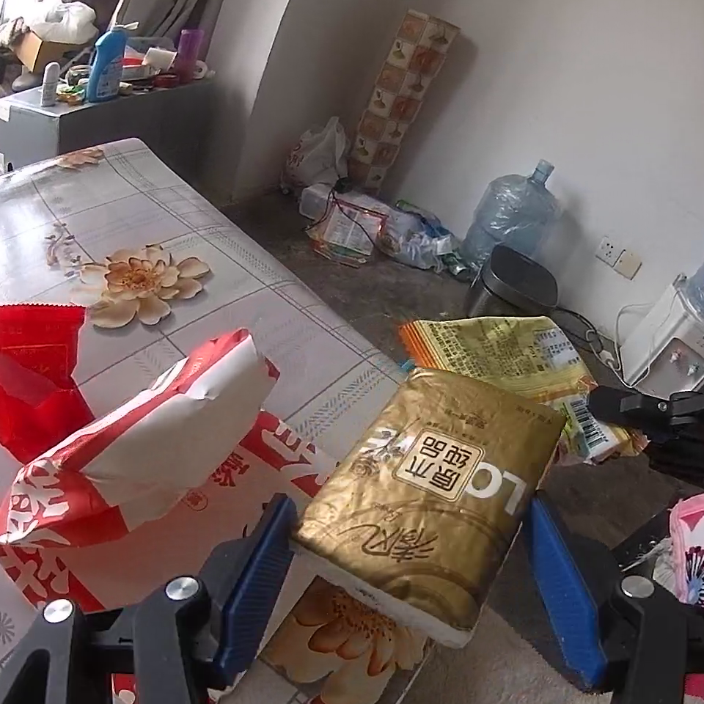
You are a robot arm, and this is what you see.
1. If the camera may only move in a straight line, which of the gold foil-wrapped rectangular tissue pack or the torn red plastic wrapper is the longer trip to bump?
the torn red plastic wrapper
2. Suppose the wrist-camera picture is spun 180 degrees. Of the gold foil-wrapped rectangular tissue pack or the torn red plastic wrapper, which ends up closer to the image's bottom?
the torn red plastic wrapper
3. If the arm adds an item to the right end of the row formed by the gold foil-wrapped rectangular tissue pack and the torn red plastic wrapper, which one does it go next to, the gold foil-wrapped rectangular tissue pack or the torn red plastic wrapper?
the gold foil-wrapped rectangular tissue pack
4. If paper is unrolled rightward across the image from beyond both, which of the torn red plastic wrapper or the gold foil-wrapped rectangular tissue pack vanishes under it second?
the gold foil-wrapped rectangular tissue pack
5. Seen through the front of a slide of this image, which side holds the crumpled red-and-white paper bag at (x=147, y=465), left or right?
left
